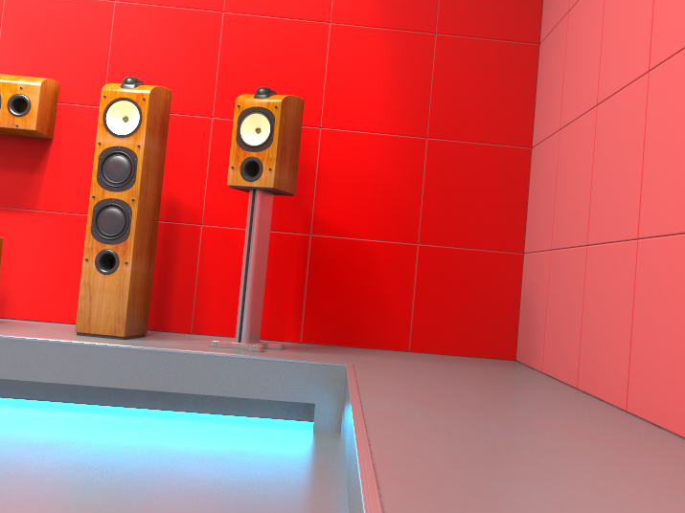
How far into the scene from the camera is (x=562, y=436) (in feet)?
6.28

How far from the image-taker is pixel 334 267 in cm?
393

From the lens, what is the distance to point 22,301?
12.8 ft

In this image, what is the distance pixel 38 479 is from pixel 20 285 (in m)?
1.92

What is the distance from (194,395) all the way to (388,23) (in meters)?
1.92

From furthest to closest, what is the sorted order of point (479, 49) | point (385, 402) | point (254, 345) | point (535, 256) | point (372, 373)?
1. point (479, 49)
2. point (535, 256)
3. point (254, 345)
4. point (372, 373)
5. point (385, 402)

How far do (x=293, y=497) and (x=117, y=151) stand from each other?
1.77 m

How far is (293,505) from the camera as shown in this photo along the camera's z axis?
2.11 meters

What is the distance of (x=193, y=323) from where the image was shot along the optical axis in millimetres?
3916

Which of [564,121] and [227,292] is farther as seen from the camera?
[227,292]

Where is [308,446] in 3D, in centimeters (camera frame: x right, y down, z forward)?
(-11, 63, 284)

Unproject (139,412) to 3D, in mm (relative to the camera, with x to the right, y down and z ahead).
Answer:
(-752, 580, 3220)

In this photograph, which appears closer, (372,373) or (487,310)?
(372,373)

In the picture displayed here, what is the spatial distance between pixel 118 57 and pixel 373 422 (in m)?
2.65

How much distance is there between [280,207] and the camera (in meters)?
3.93

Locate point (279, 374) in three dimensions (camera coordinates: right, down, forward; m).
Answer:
(-0.23, 0.43, 3.13)

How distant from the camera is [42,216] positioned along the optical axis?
3.92 metres

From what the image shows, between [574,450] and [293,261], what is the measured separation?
7.59 ft

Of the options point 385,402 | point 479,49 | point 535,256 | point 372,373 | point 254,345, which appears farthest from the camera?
point 479,49

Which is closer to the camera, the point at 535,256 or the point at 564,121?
the point at 564,121

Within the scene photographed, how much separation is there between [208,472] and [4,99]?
213cm

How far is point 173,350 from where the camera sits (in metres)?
3.12

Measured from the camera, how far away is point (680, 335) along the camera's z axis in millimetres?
2084
